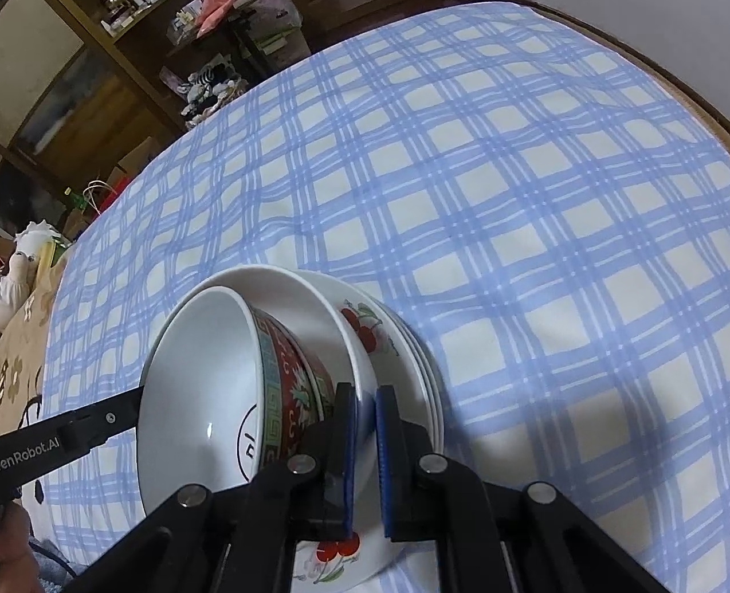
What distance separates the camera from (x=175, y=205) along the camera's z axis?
368mm

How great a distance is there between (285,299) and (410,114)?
8.15 inches

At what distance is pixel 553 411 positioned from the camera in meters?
0.141

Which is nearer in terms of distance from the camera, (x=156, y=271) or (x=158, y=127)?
(x=156, y=271)

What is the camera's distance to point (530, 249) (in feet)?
0.605

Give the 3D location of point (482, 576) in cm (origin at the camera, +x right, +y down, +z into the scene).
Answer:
(2.0, 4.6, 4.3)

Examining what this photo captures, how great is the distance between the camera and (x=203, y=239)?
1.019 ft

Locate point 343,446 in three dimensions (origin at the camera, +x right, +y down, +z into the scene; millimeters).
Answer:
(-5, 38, 85)

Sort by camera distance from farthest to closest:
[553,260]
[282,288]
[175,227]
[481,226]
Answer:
[175,227], [481,226], [553,260], [282,288]

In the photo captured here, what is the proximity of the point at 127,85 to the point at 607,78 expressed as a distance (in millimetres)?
1504

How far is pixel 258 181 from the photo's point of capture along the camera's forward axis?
1.018 ft

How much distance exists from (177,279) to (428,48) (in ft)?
1.157

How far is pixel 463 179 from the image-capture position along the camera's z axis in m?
0.224

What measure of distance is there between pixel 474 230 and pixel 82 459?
44.7 centimetres

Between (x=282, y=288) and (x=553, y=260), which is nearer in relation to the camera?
(x=282, y=288)

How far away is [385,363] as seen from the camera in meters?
0.166

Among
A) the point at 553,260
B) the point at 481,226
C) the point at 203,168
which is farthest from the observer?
the point at 203,168

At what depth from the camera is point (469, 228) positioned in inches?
8.12

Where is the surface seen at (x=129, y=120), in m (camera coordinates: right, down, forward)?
(-0.989, -0.750, 1.109)

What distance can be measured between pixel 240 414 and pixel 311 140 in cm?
25.1

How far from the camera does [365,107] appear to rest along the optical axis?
0.970 feet

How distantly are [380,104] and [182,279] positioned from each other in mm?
239

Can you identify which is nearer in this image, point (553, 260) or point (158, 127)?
point (553, 260)
